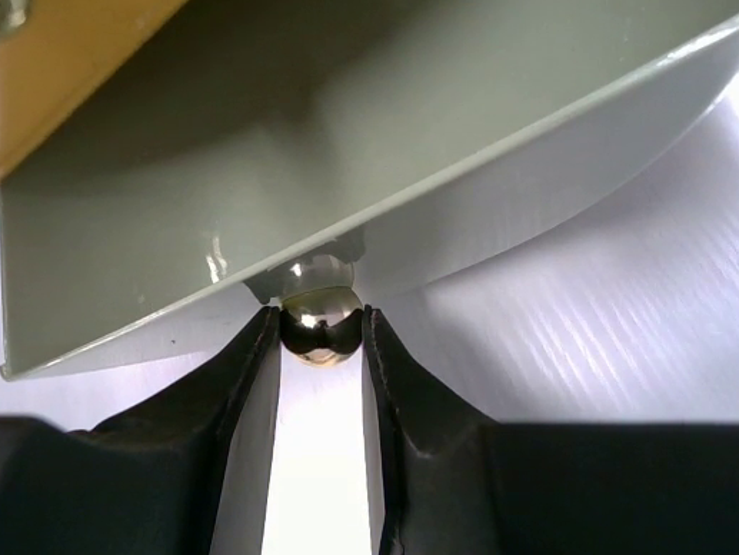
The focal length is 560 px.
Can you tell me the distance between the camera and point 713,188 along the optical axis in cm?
14.0

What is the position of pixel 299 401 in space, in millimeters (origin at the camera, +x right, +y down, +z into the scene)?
(-28, 48, 220)

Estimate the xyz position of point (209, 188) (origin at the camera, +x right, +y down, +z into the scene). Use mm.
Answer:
(-61, -34, 210)

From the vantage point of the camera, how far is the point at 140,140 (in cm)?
20.8

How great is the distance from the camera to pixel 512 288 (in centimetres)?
17.0

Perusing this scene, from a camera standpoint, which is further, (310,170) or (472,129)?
(310,170)

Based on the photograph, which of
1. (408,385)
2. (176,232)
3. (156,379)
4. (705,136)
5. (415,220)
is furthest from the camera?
(156,379)

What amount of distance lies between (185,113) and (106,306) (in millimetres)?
78

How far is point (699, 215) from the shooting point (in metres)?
0.14

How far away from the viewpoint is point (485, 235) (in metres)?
0.13

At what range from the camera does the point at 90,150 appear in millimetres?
203

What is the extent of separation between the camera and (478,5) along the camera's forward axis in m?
0.17

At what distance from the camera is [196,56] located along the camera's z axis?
0.681 feet

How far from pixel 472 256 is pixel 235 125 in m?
0.11

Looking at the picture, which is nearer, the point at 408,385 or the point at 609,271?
the point at 408,385

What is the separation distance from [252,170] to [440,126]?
0.08m

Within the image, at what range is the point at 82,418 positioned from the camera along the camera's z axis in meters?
0.33

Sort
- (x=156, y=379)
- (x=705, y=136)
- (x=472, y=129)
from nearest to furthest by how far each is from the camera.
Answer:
(x=705, y=136) → (x=472, y=129) → (x=156, y=379)

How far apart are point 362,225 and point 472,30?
94 millimetres

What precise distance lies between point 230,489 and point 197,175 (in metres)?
0.15

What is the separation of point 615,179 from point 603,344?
52 mm

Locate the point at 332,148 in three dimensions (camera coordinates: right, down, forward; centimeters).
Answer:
(-1.3, -4.6, 19.5)

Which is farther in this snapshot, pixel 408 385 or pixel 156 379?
pixel 156 379
